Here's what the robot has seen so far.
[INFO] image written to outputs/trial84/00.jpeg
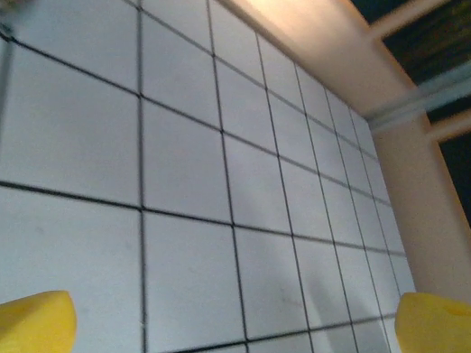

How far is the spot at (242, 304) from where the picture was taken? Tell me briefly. Depth: 12.1 inches.
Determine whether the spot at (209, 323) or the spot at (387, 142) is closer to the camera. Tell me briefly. Closer: the spot at (209, 323)
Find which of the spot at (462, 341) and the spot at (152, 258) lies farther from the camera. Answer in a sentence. The more distant is the spot at (152, 258).
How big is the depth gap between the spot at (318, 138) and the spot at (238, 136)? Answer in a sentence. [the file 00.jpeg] The spot at (318, 138) is farther by 6.7 inches.
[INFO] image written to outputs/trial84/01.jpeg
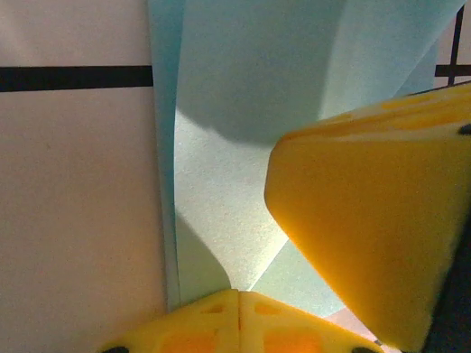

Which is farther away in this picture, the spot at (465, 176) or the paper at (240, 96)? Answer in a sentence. The paper at (240, 96) is more distant.
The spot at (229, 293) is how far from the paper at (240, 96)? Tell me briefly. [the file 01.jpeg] Roughly 1.9 inches.
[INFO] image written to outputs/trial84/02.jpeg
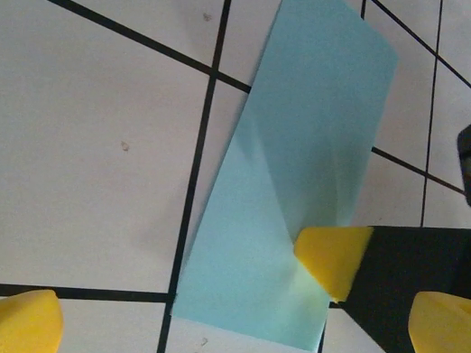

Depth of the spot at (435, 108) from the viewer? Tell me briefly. 11.4 inches from the camera.
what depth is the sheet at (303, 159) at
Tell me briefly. Maybe 7.7 inches.
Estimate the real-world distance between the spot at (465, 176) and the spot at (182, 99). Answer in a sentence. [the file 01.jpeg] It's about 2.1 inches.
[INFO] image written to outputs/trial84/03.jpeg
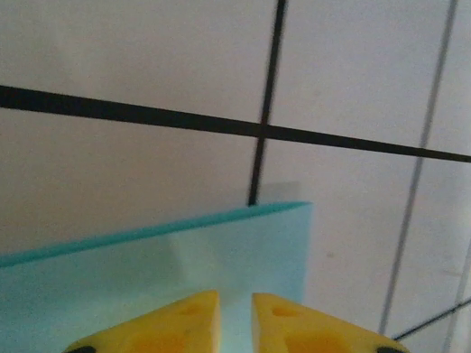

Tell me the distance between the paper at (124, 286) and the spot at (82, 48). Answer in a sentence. I get 2.2 inches.
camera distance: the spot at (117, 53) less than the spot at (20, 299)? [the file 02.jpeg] No.
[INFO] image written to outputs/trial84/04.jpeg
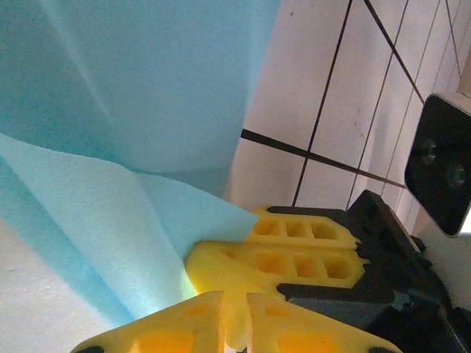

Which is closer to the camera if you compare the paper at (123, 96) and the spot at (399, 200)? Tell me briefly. Looks like the paper at (123, 96).
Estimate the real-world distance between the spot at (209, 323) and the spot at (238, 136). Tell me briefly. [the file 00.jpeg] ~7.8 inches
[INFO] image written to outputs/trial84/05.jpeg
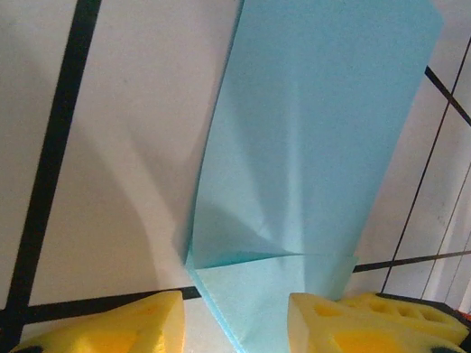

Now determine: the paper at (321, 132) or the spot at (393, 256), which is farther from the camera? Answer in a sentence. The more distant is the spot at (393, 256).
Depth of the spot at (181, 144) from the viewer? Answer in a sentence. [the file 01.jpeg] The camera is 3.0 inches from the spot at (181, 144).
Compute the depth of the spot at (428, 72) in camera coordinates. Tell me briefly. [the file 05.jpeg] 6.7 inches or so.
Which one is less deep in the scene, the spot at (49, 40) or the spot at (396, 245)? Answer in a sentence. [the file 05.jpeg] That would be the spot at (49, 40).
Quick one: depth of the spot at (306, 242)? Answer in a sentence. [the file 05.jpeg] It's 5.3 inches away.
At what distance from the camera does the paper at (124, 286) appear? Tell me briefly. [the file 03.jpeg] 3.4 inches, roughly.
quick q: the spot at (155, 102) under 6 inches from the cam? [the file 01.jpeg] Yes.
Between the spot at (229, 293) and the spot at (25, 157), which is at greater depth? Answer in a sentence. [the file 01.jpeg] The spot at (229, 293) is further.
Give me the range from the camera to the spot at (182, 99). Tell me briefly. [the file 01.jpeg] Estimated at 3.0 inches.
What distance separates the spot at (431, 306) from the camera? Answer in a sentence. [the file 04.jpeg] The spot at (431, 306) sits about 4.9 inches away.
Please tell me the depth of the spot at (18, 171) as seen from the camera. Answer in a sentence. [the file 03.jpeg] It's 2.7 inches away.
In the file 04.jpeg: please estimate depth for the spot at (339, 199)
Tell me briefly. 10.8 inches or so.
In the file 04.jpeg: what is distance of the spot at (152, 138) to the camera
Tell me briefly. Depth: 4.5 inches.
